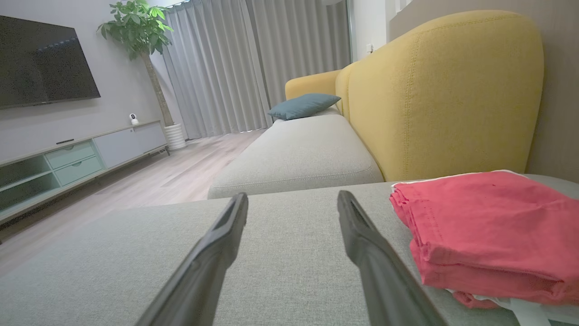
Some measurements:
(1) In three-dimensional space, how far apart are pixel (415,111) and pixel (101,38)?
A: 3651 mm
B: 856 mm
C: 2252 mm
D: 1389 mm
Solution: A
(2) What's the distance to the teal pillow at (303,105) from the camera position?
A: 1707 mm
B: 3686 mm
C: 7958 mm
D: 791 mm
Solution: A
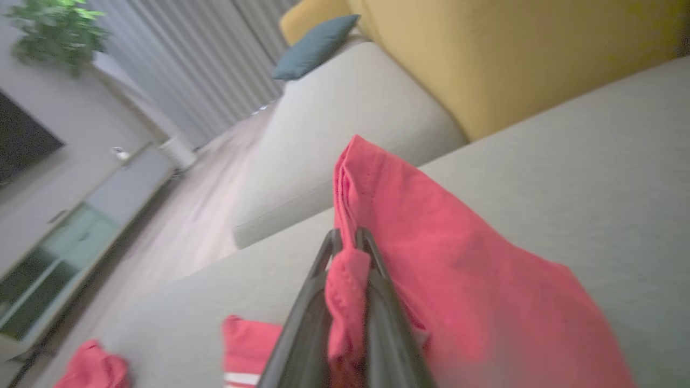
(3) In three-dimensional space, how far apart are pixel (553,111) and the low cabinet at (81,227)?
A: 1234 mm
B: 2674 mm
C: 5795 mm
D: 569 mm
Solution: B
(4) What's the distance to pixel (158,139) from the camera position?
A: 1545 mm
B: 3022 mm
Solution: B
